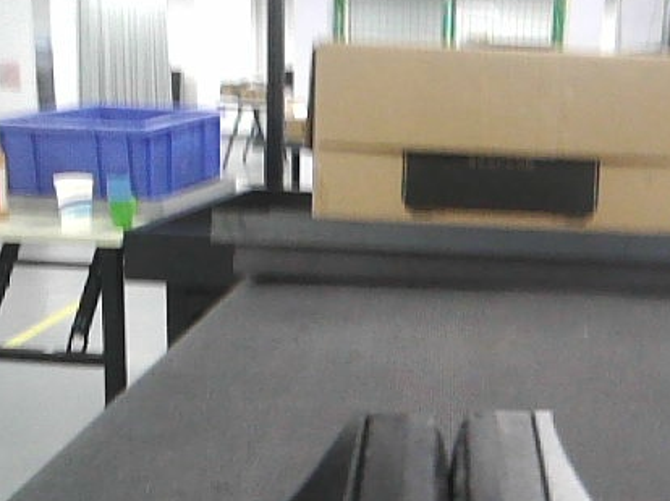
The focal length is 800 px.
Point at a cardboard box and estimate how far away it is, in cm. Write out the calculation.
Location: (473, 136)
Edge pixels: (498, 223), (503, 50)
Apparent size = √((503 − 498)² + (223 − 50)²) = 173 px
Real size ≈ 21.4 cm
Depth = focal length × real size ÷ apparent size = 800 × 21.4 ÷ 173 = 99.0 cm
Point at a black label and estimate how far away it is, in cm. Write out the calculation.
Location: (473, 183)
Edge pixels: (403, 180), (595, 189)
Apparent size = √((595 − 403)² + (189 − 180)²) = 192 px
Real size ≈ 23.9 cm
Depth = focal length × real size ÷ apparent size = 800 × 23.9 ÷ 192 = 99.6 cm
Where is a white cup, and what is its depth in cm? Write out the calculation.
Location: (73, 185)
Edge pixels: (73, 172), (73, 231)
Apparent size = 231 − 172 = 59 px
Real size ≈ 11.2 cm
Depth = focal length × real size ÷ apparent size = 800 × 11.2 ÷ 59 = 151.9 cm
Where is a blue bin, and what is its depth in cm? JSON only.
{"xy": [167, 147], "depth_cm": 159.9}
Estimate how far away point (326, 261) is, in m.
0.986
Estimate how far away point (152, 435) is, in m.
0.568
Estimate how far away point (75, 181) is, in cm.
144.0
